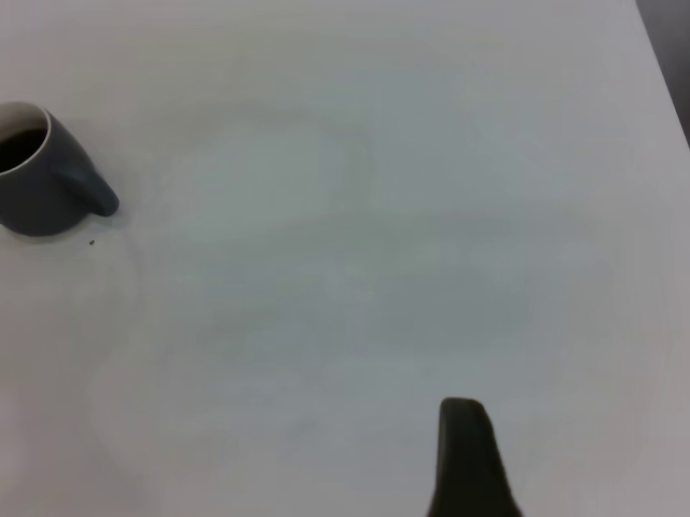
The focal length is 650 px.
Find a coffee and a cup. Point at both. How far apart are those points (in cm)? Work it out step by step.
Coffee: at (17, 148), depth ≈ 56.0 cm
Cup: at (51, 183), depth ≈ 51.4 cm
Offset in the image plane ≈ 6.0 cm
Depth offset = 56.0 - 51.4 = 4.6 cm
Total distance = √(offset in the image plane² + depth offset²) = √(6.0² + 4.6²) = 7.6 cm
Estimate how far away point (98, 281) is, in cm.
54.5
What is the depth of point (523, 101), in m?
0.611
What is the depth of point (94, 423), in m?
0.486
